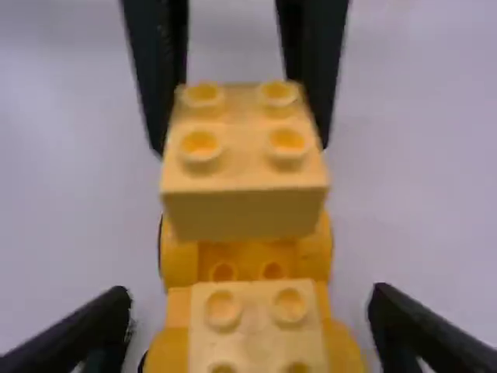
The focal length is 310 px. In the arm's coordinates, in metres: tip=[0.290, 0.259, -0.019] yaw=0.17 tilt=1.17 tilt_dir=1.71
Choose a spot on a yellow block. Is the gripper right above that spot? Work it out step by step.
Yellow block: pixel (245, 214)
Going straight down, the gripper lands at: (251, 301)
Gap right in the picture: about -0.004 m
Gap up in the picture: about 0.002 m
Picture right, in the arm's axes = (cos(yaw), sin(yaw)) = (cos(0.17), sin(0.17)) = (0.986, 0.169)
Picture up, in the arm's axes = (-sin(yaw), cos(yaw)) = (-0.169, 0.986)
Move = gap right * picture right + gap up * picture up = -0.004 * (0.986, 0.169) + 0.002 * (-0.169, 0.986) = (-0.004, 0.001) m
Goal = tip + move = (0.290, 0.259) + (-0.004, 0.001) = (0.286, 0.260) m
Distance to move = sqrt((-0.004)^2 + 0.001^2) = 0.004 m
Lined up (within 0.02 m)? 0.004 < 0.02, so yes
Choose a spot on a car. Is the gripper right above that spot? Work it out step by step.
Car: pixel (179, 259)
Going straight down, the gripper lands at: (251, 301)
Gap right in the picture: about -0.021 m
Gap up in the picture: about 0.006 m
Picture right, in the arm's axes = (cos(yaw), sin(yaw)) = (cos(0.17), sin(0.17)) = (0.986, 0.169)
Picture up, in the arm's axes = (-sin(yaw), cos(yaw)) = (-0.169, 0.986)
Move = gap right * picture right + gap up * picture up = -0.021 * (0.986, 0.169) + 0.006 * (-0.169, 0.986) = (-0.022, 0.002) m
Goal = tip + move = (0.290, 0.259) + (-0.022, 0.002) = (0.268, 0.261) m
Distance to move = sqrt((-0.022)^2 + 0.002^2) = 0.022 m
Lined up (within 0.02 m)? 0.022 >= 0.02, so no
